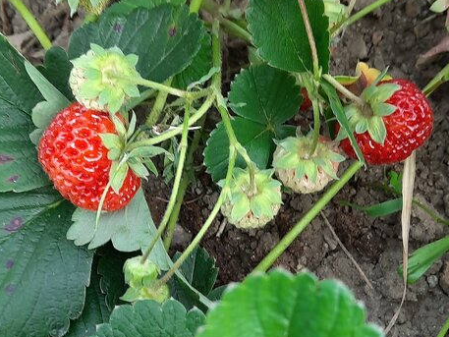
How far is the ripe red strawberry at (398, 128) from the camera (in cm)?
23.6
